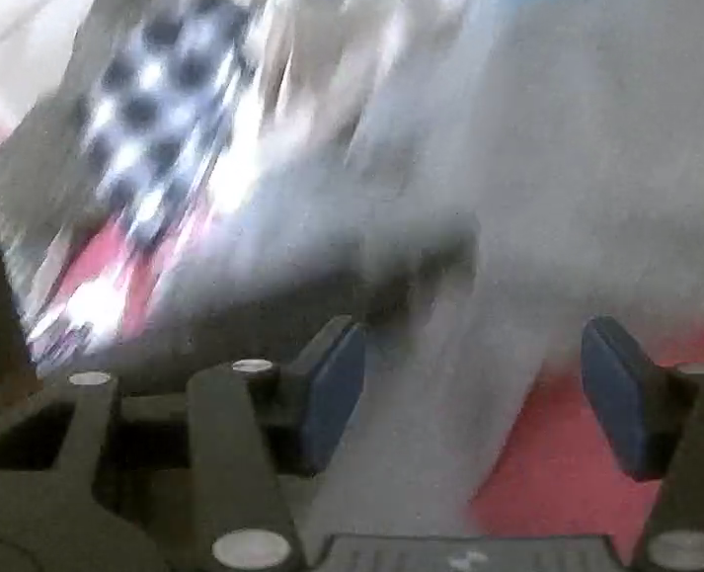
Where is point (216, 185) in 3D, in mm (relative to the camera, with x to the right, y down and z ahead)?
(-106, -76, 563)

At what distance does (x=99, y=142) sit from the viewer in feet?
2.410

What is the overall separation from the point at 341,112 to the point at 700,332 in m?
0.400

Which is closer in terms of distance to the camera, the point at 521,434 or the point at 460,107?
the point at 521,434

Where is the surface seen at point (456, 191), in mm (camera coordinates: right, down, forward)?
(60, -54, 417)

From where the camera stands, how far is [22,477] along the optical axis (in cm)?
7.1

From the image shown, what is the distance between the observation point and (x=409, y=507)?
28.7 cm

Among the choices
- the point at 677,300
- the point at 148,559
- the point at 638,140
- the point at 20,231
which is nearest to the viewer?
the point at 148,559

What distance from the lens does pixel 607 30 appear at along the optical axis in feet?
1.447

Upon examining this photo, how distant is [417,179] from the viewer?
0.455 meters

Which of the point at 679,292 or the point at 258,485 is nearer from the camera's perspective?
the point at 258,485

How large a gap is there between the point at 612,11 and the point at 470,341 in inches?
9.97

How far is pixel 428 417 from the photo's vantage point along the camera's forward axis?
316 millimetres

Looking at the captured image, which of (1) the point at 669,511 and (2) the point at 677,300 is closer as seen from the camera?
(1) the point at 669,511

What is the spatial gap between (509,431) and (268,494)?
226mm

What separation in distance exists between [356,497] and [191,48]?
57.3 centimetres

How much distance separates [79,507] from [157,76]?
732 millimetres

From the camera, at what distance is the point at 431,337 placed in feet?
1.152

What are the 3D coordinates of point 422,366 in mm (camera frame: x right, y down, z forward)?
(32, 37, 342)

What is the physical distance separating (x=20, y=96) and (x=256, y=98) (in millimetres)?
505

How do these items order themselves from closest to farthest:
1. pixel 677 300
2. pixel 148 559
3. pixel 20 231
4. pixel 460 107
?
pixel 148 559 → pixel 677 300 → pixel 460 107 → pixel 20 231

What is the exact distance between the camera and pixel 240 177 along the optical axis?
55.7 cm

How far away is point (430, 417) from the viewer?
31.5 centimetres
